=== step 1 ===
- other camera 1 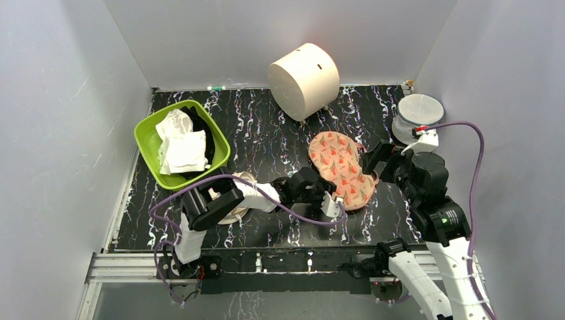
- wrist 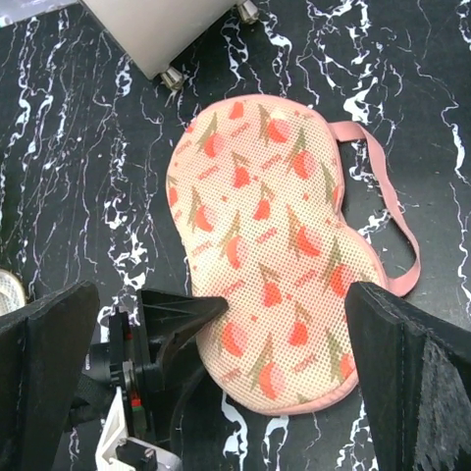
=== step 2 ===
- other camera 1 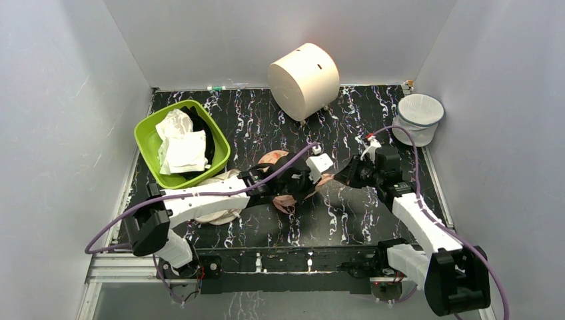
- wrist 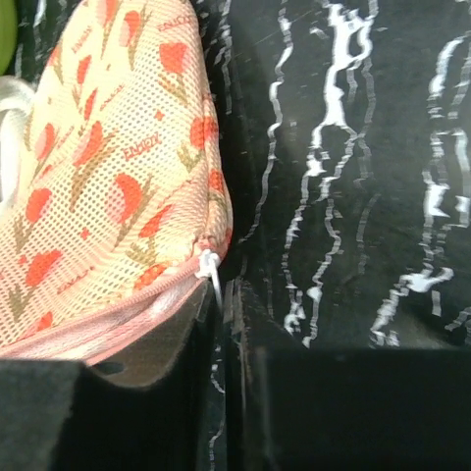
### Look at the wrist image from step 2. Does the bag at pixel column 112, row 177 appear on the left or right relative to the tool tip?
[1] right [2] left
2

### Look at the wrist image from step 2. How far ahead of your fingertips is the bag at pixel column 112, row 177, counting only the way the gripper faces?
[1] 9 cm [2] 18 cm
1

